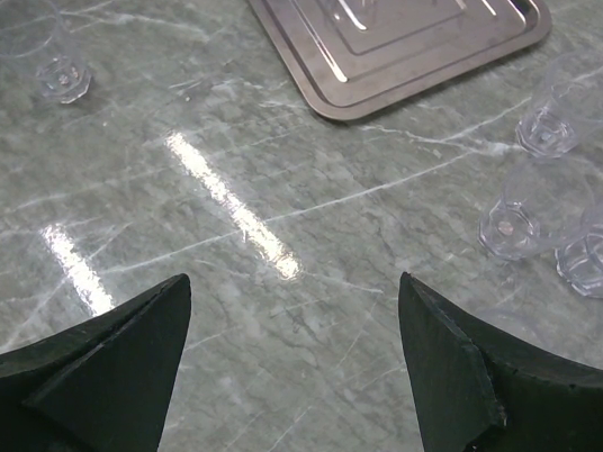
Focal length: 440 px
> please estimate depth for the point at <460, 260>
A: 214 millimetres B: 355 millimetres
B: 355 millimetres
> Determine whether the point at <27, 309> is located at a distance greater than 700 millimetres from the camera.
A: No B: Yes
A: No
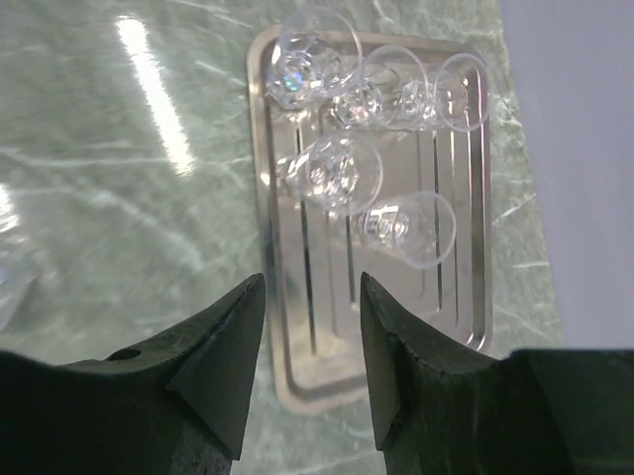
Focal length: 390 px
> please estimate depth for the point at <342, 347>
A: 115 millimetres B: 383 millimetres C: 63 millimetres D: 210 millimetres
B: 383 millimetres
> Determine whether the point at <578, 84> is located at a distance greater than 500 millimetres from the camera.
A: No B: Yes
A: No
